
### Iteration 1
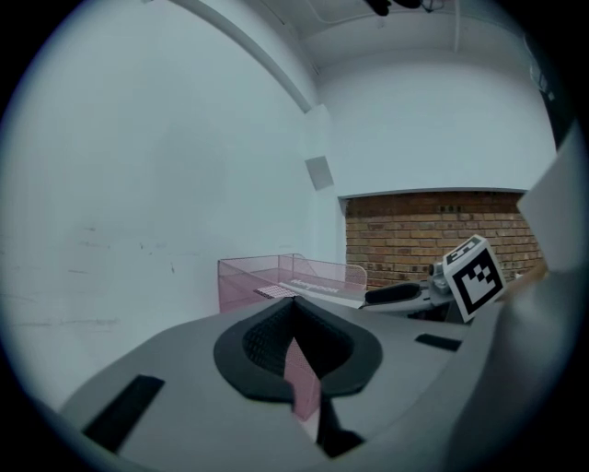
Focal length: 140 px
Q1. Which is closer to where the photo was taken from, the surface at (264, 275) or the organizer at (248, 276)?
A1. The nearer one is the organizer at (248, 276).

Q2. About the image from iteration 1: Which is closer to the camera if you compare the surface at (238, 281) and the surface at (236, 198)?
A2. The surface at (238, 281).


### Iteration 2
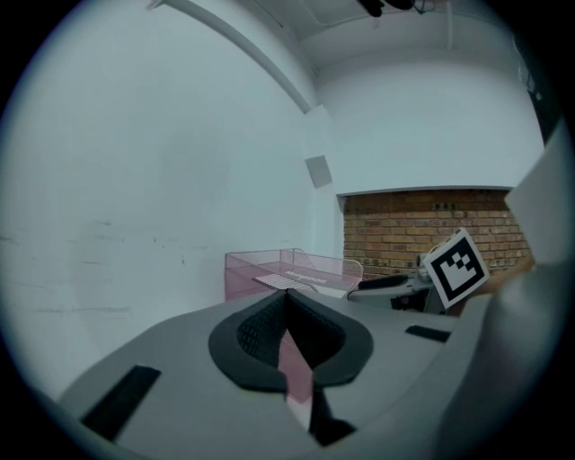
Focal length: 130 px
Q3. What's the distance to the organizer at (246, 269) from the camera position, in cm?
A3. It's 28.0 cm away.


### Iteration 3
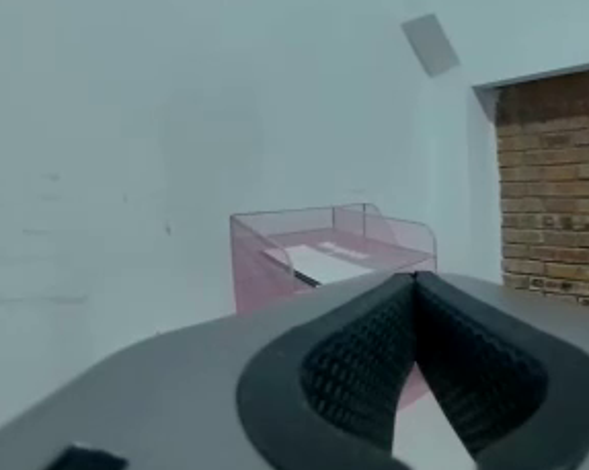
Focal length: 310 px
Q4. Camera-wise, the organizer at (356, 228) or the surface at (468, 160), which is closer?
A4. The organizer at (356, 228), it seems.

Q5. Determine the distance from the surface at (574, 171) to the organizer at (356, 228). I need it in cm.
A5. ~73.6 cm

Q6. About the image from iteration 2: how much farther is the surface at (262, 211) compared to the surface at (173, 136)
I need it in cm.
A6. It's 28.9 cm farther away.

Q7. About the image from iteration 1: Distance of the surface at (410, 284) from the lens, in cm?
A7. 17.7 cm, roughly.

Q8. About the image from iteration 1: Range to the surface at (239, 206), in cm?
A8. 45.2 cm.

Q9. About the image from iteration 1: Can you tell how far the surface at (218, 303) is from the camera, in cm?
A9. Estimated at 36.7 cm.

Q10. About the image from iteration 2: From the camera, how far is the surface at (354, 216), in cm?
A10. The camera is 97.9 cm from the surface at (354, 216).

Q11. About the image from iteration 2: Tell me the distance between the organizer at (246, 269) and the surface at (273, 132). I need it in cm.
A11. They're about 66.5 cm apart.

